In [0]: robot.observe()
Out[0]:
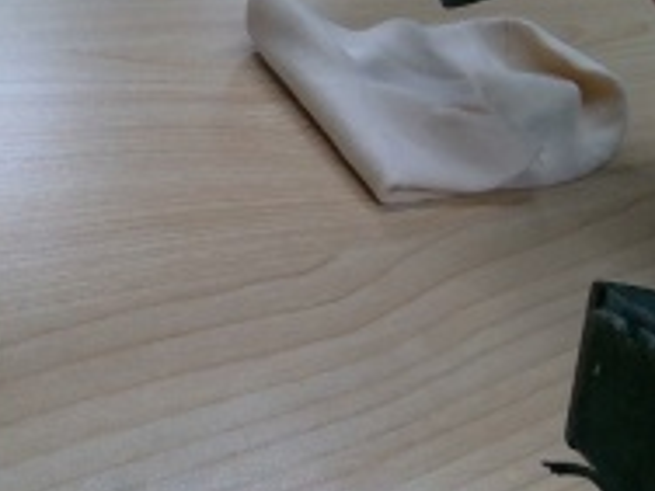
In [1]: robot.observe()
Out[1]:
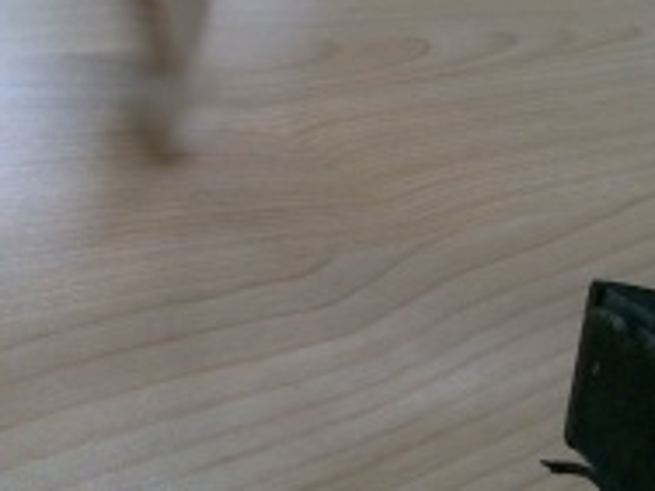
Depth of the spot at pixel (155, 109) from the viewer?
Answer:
210 mm.
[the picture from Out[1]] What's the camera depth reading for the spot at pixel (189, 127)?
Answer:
210 mm.
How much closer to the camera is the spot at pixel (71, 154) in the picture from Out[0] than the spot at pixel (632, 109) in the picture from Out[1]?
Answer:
130 mm.
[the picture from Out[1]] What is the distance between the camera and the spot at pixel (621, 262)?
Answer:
229 mm.
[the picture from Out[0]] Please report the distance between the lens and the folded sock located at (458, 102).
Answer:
238 mm.
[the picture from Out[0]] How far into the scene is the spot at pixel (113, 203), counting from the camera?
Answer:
174 mm.
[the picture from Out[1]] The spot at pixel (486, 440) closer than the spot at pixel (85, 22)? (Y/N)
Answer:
Y.
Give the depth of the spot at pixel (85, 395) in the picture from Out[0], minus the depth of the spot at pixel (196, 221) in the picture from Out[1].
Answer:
-48 mm.
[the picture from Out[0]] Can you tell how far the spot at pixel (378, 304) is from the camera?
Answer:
179 mm.
